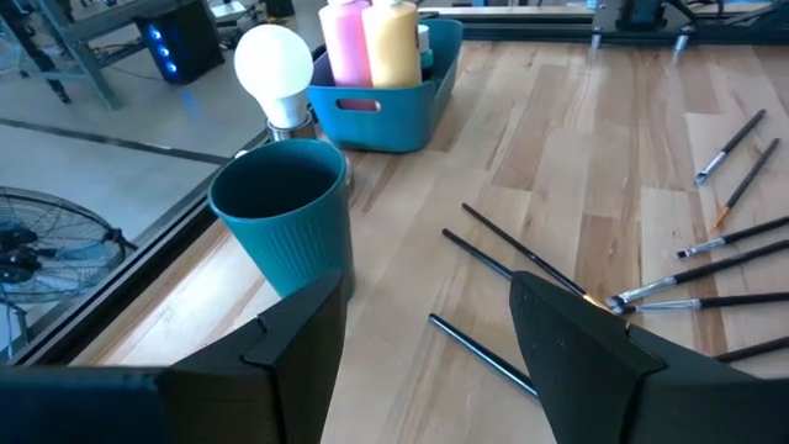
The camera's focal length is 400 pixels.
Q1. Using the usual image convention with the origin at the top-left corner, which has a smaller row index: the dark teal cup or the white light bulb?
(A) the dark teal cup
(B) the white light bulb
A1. (B)

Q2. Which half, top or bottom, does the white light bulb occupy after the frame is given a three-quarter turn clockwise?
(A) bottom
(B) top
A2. (A)

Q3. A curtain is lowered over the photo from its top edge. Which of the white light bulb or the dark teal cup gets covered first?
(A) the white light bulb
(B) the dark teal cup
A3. (A)

